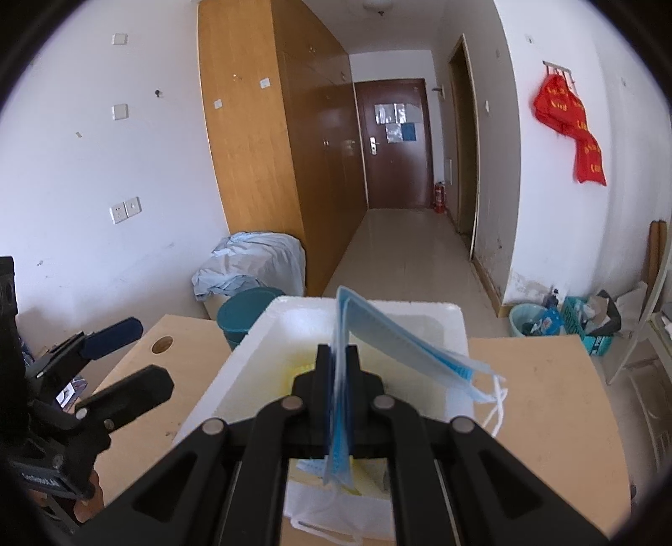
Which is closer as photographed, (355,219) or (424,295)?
(424,295)

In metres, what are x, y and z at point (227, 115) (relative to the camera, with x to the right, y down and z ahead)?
(-0.677, -1.060, 1.236)

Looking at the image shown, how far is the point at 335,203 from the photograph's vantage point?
220.9 cm

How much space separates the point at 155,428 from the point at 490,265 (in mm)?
1953

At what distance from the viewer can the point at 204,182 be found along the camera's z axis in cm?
139.1

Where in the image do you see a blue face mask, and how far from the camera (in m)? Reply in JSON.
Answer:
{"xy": [391, 340], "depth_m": 0.130}

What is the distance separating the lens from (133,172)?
34.46 inches

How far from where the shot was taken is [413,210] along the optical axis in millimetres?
3593

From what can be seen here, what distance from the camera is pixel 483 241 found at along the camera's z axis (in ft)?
5.769

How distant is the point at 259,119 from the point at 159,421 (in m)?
1.521

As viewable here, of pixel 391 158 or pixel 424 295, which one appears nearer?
pixel 424 295

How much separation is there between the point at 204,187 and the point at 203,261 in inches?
18.80

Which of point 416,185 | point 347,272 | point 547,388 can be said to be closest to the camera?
point 547,388

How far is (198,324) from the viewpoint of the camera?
0.504 meters

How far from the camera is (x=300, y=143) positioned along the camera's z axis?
142.0 cm

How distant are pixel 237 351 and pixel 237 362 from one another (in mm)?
12

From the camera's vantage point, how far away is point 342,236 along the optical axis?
2.404 m

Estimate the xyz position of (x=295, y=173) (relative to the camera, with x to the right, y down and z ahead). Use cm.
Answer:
(-23.9, -65.9, 139.5)
